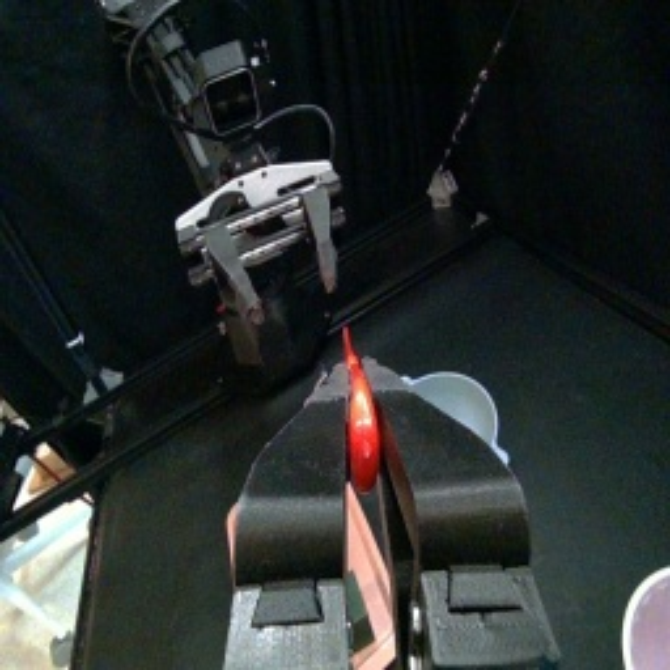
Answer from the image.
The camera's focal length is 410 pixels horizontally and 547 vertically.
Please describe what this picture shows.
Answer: The picture shows a wrist-camera view of a black two-fingered gripper above a dark work surface, with a second robotic arm opposite and pale round containers nearby.
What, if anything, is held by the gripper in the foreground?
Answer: The gripper is holding a shiny red object with a narrow, pointed end.
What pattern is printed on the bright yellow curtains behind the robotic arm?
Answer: The curtains are black, not yellow.
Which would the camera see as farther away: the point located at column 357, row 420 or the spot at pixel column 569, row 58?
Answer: the spot at pixel column 569, row 58
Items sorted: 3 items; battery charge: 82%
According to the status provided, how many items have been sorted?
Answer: 3 items
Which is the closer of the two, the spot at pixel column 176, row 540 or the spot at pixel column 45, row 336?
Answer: the spot at pixel column 176, row 540
